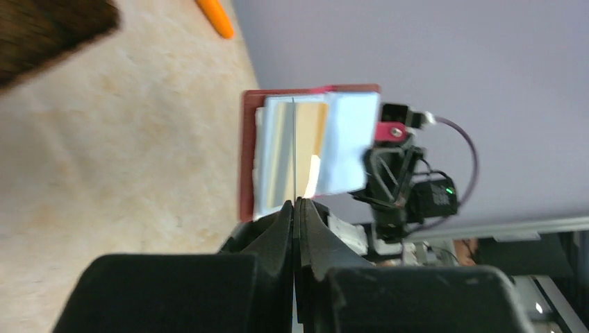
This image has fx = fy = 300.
The spot at (x=138, y=31) appears at a camera distance of 0.40 m.
The spot at (x=375, y=112) has a depth from the camera of 0.29 m.
In terms of distance to the camera, between the spot at (x=386, y=39) and the spot at (x=389, y=236) the larger belongs to the spot at (x=386, y=39).
The distance from the camera to the spot at (x=46, y=207) is 0.26 m.
The distance separating the spot at (x=138, y=31) and the spot at (x=46, y=207) is roughly 0.26 m.
Looking at the spot at (x=338, y=114) and the spot at (x=524, y=73), what sits nearer the lens is the spot at (x=338, y=114).
